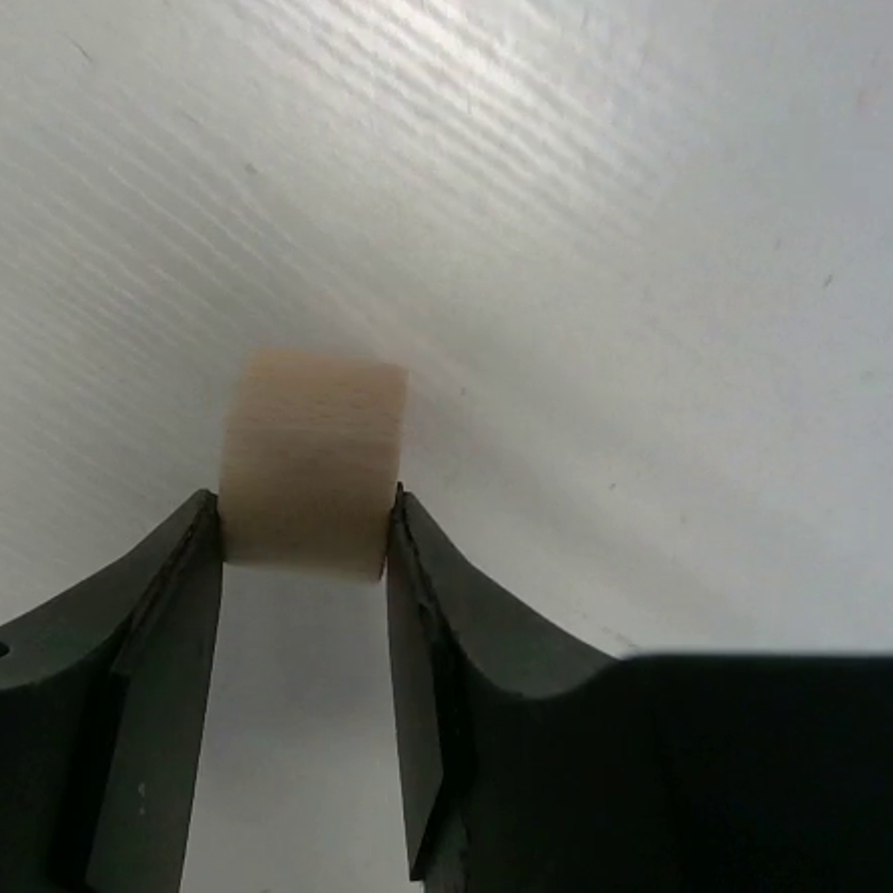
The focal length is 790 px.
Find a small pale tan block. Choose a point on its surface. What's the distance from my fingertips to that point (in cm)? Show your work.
Where the fingertips would meet: pixel (306, 511), depth ≈ 14.9 cm
Small pale tan block: pixel (312, 462), depth ≈ 13.3 cm
Ahead = object depth - fingertip depth = 13.3 - 14.9 = -1.6 cm
Right of the fingertips ≈ 0.2 cm
Down from the fingertips ≈ -1.0 cm
Total distance = sqrt(ahead^2 + right^2 + down^2) = sqrt((-1.6)^2 + 0.2^2 + (-1.0)^2) = 1.9 cm
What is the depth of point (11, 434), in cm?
17.3
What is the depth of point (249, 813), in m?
0.202
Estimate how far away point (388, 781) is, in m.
0.198
